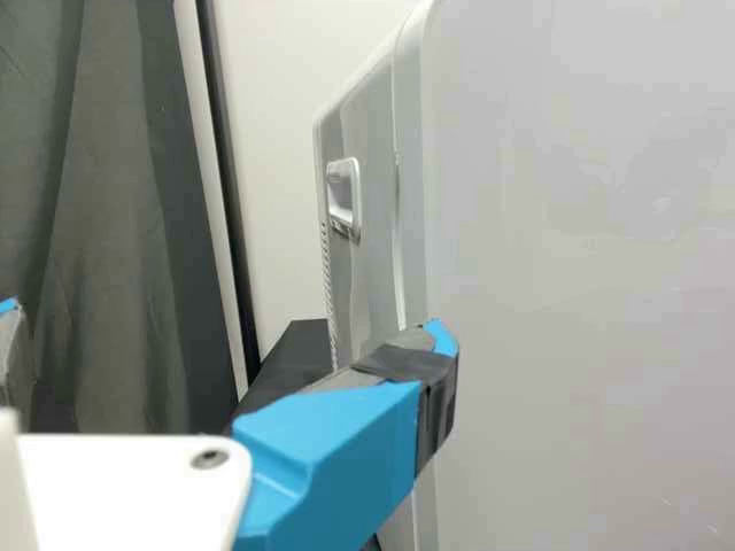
Give me the range from the camera to point 192,338. A rough figure will do. Answer: 33 inches
How far is point 192,338 located from point 270,53? A rough figure will do. Answer: 19 inches
What's the camera's distance to point 349,21? A rough figure will do. Answer: 32 inches
is the camera less than 80 inches away from point 270,53 Answer: yes
How far apart are point 349,21 and point 307,48 in real space, point to point? A rough figure will do. Answer: 3 inches
How far does the camera sit from point 136,392? A rough figure will do. Answer: 34 inches
